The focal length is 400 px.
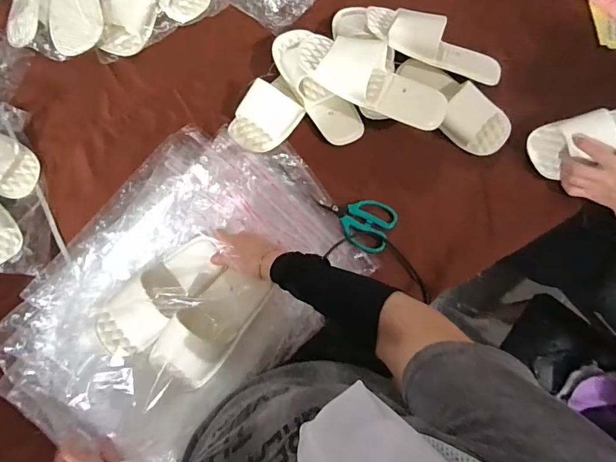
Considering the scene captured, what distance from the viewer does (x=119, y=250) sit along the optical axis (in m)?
0.620

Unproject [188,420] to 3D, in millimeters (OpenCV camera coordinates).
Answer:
(-178, 280, 582)

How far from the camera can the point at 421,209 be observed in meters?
0.714

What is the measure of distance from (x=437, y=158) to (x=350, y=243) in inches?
9.05

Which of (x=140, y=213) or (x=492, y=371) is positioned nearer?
(x=492, y=371)

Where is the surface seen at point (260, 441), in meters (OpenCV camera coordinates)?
(-0.037, 0.164, 0.309)

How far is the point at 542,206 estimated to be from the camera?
673 millimetres

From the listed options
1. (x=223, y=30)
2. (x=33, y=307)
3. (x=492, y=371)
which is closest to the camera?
(x=492, y=371)

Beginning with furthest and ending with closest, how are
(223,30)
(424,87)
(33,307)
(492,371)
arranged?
(223,30) → (424,87) → (33,307) → (492,371)

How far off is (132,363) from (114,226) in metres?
0.213

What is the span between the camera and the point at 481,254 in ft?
2.214

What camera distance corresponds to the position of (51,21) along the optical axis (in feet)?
2.383

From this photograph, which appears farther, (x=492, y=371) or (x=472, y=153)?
(x=472, y=153)

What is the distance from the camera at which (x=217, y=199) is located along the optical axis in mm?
612

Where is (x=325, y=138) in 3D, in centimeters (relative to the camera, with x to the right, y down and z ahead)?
(3.1, -16.7, 72.2)

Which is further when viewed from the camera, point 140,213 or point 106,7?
point 106,7

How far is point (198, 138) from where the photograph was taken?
670mm

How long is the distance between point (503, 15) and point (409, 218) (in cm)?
47.4

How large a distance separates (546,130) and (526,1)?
0.301m

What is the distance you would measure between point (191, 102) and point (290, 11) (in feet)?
0.898

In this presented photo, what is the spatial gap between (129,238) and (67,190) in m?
0.200

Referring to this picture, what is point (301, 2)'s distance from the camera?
0.812 m

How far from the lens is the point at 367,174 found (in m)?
0.724
